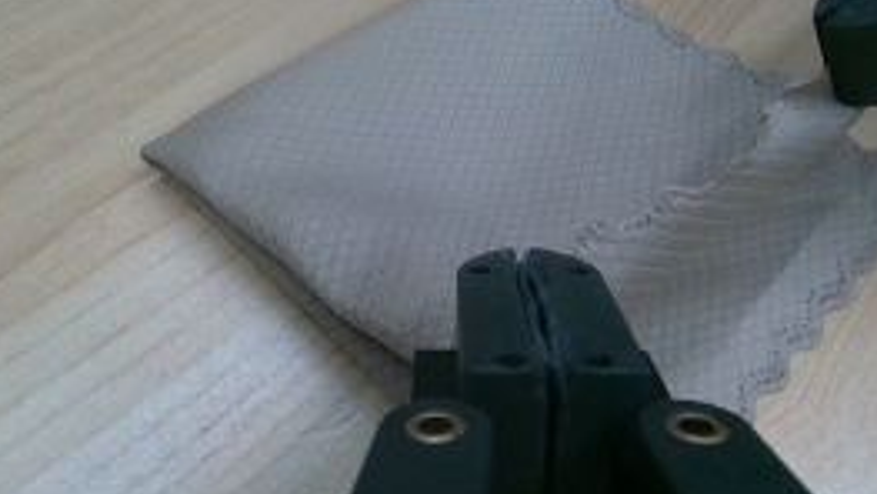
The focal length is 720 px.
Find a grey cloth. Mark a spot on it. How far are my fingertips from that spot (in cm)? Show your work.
Where the fingertips would meet: at (516, 312), depth ≈ 11.2 cm
Grey cloth: at (511, 118), depth ≈ 16.8 cm
Forward = object depth - fingertip depth = 16.8 - 11.2 = 5.6 cm
Right of the fingertips ≈ 0.4 cm
Down from the fingertips ≈ -4.2 cm
Distance = sqrt(forward^2 + right^2 + down^2) = sqrt(5.6^2 + 0.4^2 + (-4.2)^2) = 7.0 cm
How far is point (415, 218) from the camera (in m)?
0.139
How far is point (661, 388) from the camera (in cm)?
8.1
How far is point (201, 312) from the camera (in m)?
0.140
